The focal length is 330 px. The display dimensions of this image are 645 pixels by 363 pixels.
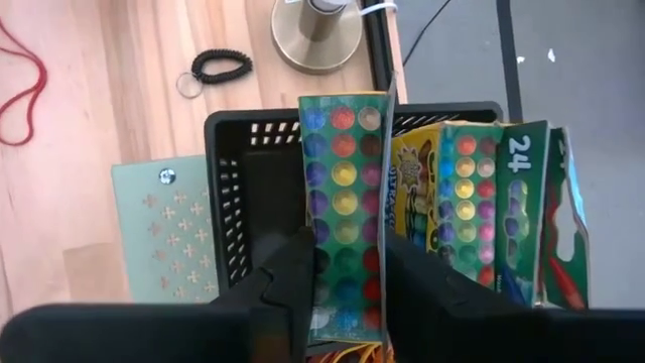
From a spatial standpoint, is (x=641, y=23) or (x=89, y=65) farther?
(x=641, y=23)

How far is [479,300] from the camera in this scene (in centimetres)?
6.0

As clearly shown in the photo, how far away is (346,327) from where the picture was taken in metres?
0.091

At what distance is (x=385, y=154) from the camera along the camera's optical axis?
0.288 feet

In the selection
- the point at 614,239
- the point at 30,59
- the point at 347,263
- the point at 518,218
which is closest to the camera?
the point at 347,263

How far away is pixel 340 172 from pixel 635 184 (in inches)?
83.77

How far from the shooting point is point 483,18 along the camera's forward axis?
136.5 cm

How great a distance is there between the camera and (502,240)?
0.117 meters

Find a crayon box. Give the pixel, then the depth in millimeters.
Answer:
(343, 202), 91 millimeters

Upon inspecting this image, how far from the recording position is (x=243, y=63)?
339mm

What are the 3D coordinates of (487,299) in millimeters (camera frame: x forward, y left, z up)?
(61, -31, -22)

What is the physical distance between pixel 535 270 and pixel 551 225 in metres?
0.017

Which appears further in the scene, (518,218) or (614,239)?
(614,239)

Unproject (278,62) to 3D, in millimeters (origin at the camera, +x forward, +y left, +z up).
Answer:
(354, 45, 132)

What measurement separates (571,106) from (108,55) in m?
1.808

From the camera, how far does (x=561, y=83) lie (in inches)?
57.66

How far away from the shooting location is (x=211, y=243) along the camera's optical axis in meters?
0.194

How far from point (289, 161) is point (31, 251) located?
0.280 metres
